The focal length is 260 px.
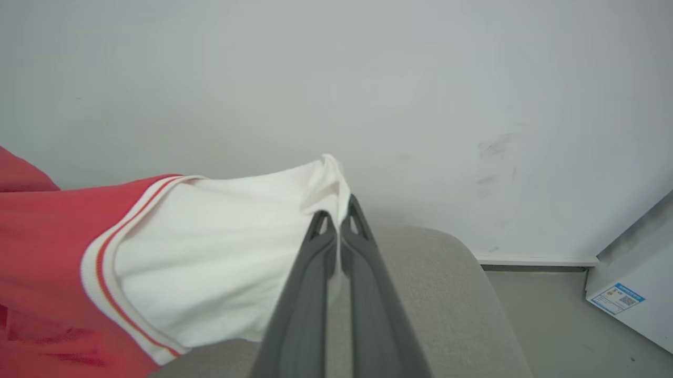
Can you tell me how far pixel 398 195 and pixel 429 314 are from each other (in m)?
0.30

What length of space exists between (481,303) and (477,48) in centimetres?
41.0

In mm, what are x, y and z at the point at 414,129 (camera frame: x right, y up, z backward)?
(156, 111, -507)

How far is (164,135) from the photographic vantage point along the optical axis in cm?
50.6

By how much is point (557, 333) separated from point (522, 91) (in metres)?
0.64

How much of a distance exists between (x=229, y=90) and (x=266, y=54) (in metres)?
0.10

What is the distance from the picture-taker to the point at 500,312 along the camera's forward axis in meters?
0.38

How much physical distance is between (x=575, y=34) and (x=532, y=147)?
0.716ft

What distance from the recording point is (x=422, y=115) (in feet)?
1.61

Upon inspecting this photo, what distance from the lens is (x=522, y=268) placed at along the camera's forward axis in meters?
0.78

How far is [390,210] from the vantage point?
0.64m

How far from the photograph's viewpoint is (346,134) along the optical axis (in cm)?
51.0

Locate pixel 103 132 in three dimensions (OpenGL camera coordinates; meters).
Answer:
(-0.468, 0.107, -0.501)

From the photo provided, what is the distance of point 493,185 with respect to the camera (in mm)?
599

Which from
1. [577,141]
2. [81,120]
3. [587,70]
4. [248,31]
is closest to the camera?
[248,31]

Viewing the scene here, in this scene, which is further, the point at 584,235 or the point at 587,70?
the point at 584,235

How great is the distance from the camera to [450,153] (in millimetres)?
542

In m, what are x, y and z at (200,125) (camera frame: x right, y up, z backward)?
(-0.261, 0.116, -0.494)

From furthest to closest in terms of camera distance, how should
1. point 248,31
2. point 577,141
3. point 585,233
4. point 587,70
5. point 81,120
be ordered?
point 585,233
point 577,141
point 81,120
point 587,70
point 248,31

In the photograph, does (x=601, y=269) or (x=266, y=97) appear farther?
(x=601, y=269)

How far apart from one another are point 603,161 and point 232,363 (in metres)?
0.83

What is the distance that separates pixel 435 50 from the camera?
422 mm

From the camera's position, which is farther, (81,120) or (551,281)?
(551,281)
